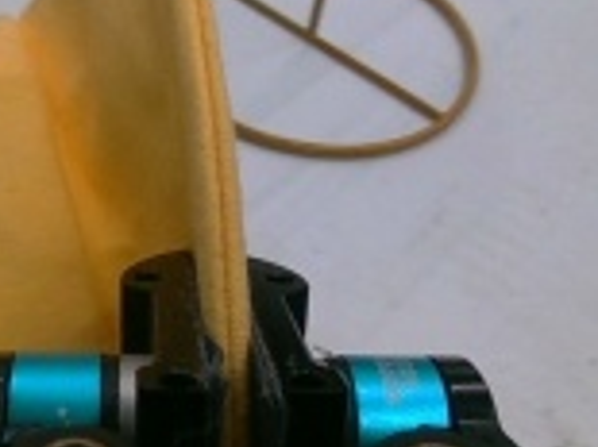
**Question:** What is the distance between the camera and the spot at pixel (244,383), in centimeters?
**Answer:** From the lens, the spot at pixel (244,383) is about 9.0 centimeters away.

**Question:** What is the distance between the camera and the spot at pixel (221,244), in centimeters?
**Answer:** From the lens, the spot at pixel (221,244) is about 9.9 centimeters away.

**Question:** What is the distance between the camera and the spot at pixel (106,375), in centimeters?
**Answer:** From the lens, the spot at pixel (106,375) is about 8.4 centimeters away.

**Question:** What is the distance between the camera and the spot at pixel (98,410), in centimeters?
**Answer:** From the lens, the spot at pixel (98,410) is about 8.2 centimeters away.

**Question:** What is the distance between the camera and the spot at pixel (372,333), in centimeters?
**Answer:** From the lens, the spot at pixel (372,333) is about 32.2 centimeters away.

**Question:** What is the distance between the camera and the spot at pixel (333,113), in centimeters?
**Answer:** From the lens, the spot at pixel (333,113) is about 39.7 centimeters away.

